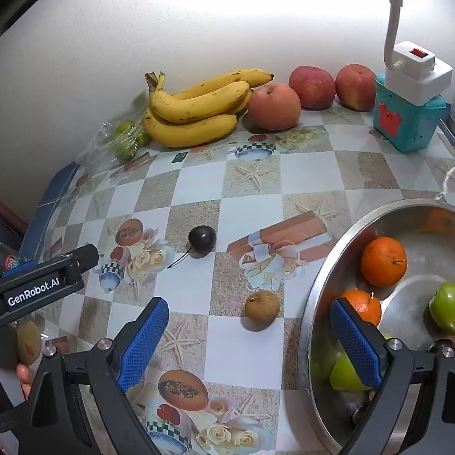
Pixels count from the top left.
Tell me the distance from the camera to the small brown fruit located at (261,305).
The camera is 6.1 in from the small brown fruit located at (261,305).
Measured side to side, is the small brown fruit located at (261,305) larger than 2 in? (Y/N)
N.
